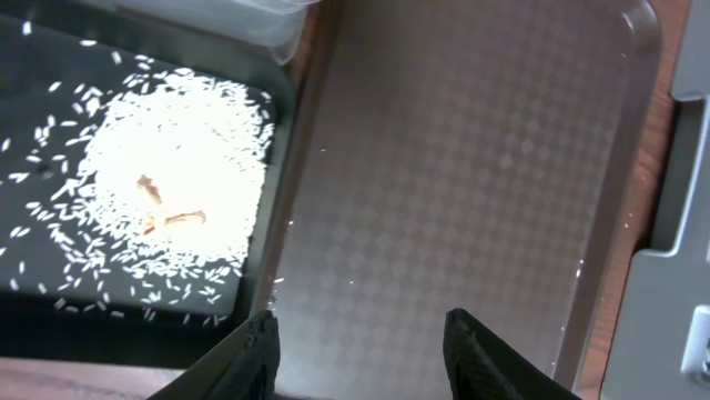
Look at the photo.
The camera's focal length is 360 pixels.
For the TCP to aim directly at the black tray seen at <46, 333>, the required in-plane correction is 7 inches left and 3 inches down.
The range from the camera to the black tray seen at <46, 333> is 8 inches.
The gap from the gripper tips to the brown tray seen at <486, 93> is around 10 inches.
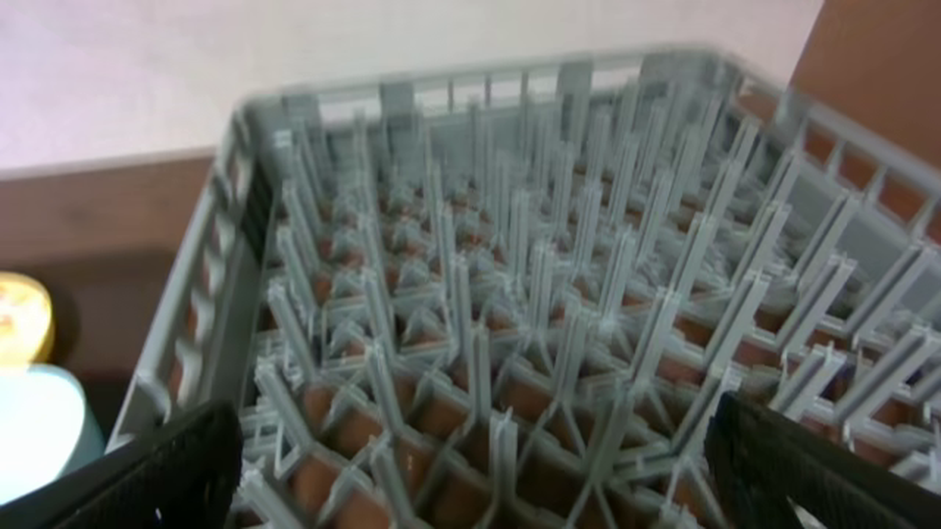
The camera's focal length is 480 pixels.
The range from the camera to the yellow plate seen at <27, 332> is 14 inches.
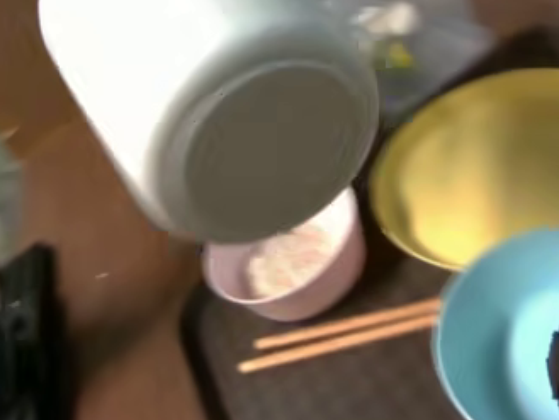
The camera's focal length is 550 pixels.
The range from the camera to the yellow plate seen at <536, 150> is 15 inches.
